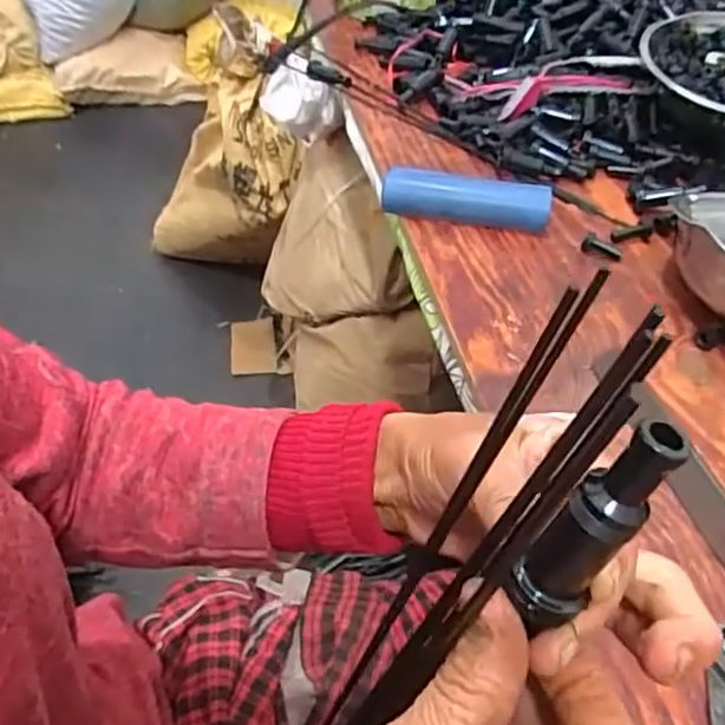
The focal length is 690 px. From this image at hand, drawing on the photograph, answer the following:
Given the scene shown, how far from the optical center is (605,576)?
18.3 cm

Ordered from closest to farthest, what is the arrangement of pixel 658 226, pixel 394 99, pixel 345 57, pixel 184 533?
1. pixel 184 533
2. pixel 658 226
3. pixel 394 99
4. pixel 345 57

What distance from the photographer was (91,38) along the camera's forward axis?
229.1 cm

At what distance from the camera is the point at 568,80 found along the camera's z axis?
0.790 metres

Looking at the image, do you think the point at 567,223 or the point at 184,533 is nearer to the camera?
the point at 184,533

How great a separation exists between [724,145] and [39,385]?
0.699m

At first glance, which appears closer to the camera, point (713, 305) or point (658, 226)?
point (713, 305)

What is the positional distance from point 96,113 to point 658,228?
2.228m

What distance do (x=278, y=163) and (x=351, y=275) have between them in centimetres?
34.0

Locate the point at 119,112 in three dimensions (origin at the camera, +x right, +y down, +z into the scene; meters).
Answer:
(-0.808, -0.843, 2.391)

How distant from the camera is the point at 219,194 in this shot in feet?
4.919

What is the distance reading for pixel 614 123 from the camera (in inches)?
29.55

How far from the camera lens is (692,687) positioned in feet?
1.213

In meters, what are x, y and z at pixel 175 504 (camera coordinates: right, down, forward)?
(-0.091, 0.070, 0.346)

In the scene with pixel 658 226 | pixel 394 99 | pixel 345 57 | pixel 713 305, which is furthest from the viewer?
pixel 345 57

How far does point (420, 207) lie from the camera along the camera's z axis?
67.7cm

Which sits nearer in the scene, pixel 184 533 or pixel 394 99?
pixel 184 533

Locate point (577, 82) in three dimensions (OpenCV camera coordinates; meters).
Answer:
(0.254, -0.327, 0.789)

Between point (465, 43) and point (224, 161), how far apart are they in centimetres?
56.3

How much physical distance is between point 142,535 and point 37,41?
2416mm

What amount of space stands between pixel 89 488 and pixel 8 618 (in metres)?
0.125

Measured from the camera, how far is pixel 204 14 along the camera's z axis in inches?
94.50

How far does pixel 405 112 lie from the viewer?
81.7cm
